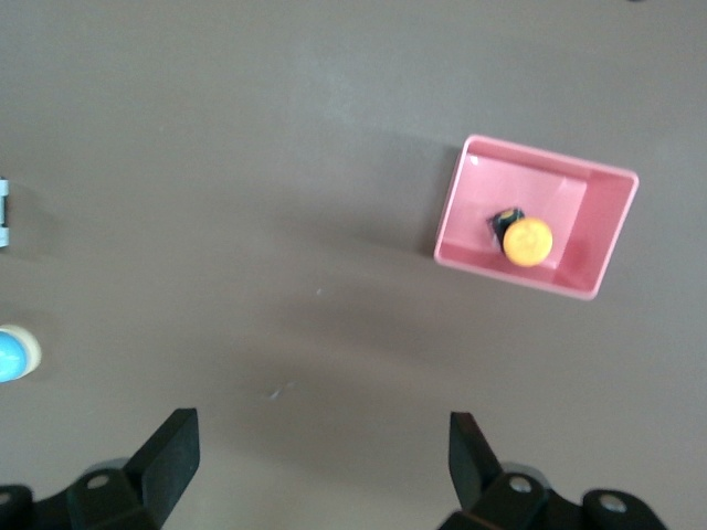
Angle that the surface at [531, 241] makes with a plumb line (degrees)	89
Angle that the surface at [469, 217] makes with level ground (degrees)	0
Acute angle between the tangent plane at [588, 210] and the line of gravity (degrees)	5
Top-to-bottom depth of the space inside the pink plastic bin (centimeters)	6.9
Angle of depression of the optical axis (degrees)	76
